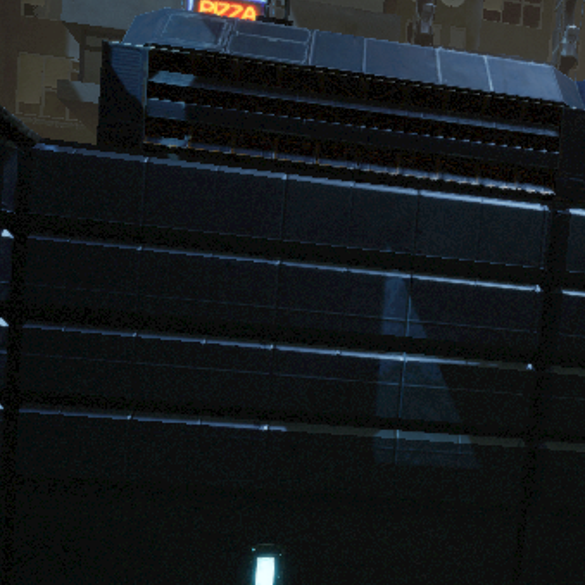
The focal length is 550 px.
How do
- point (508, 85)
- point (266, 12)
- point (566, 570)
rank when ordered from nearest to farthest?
1. point (566, 570)
2. point (508, 85)
3. point (266, 12)

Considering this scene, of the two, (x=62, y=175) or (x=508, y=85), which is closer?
(x=62, y=175)

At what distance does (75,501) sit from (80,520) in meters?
0.23

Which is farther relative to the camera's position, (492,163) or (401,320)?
(492,163)

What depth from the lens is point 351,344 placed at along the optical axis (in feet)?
21.4

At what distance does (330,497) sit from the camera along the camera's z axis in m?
6.32

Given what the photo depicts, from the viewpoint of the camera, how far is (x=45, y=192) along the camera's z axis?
263 inches

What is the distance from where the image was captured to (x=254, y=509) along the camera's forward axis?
20.9 ft

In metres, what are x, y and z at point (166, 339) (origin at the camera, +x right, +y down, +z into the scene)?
(-1.36, 0.57, 6.44)

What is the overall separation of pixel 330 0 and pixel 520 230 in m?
13.3

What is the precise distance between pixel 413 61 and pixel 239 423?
5052mm

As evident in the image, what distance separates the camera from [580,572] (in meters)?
6.02

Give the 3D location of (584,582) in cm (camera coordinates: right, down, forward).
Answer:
(365, 363, 600)

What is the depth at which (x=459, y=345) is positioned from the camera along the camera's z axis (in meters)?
6.29

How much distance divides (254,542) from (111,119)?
5.18 metres

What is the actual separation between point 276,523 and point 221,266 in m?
3.05

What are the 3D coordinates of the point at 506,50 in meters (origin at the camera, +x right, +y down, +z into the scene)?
(8.02, -8.78, 21.26)

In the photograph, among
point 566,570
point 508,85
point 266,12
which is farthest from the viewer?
point 266,12

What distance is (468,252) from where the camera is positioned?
636 centimetres

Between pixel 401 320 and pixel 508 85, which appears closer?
pixel 401 320

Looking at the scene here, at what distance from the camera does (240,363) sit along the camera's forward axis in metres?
6.36

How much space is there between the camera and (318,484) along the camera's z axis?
6143mm

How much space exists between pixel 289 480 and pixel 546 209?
4374 millimetres
